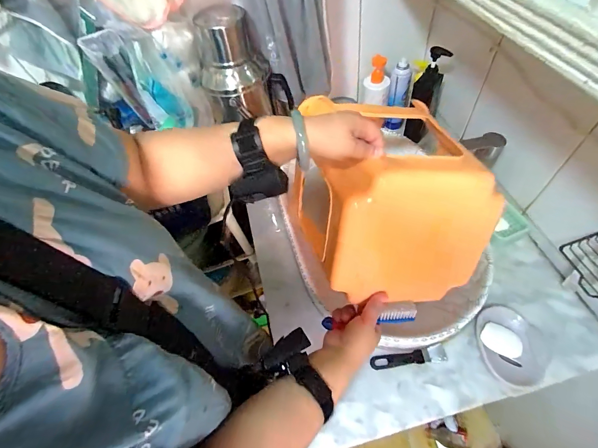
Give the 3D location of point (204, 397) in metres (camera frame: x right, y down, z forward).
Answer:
(-0.091, 0.168, 0.295)

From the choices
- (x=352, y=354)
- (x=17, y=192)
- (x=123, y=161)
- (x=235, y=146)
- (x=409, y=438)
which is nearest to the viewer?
(x=17, y=192)

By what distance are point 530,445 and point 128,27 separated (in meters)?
1.514

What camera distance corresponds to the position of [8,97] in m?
0.235

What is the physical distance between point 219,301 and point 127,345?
0.554 ft

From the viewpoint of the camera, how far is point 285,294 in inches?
26.70

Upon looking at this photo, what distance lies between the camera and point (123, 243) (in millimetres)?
276

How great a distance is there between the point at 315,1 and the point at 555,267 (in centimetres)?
71.6

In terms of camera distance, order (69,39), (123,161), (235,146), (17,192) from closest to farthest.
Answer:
(17,192), (123,161), (235,146), (69,39)

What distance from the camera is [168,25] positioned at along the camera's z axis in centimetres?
56.6

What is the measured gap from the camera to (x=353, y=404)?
1.761 feet

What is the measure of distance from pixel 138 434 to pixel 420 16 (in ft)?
2.815

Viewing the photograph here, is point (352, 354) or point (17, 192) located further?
point (352, 354)

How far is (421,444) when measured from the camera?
44.11 inches

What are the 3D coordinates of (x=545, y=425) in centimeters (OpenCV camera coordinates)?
(78.7, 64.5, 97.4)

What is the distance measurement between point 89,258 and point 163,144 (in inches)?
6.93

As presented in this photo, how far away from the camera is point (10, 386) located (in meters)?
0.172

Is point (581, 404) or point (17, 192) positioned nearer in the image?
point (17, 192)

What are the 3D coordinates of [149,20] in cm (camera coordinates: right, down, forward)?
(-26.3, -35.9, 53.7)

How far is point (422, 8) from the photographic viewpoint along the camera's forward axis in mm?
638

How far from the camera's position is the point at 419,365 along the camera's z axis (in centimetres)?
55.9

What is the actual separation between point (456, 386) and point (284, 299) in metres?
0.357

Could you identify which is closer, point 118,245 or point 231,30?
point 118,245
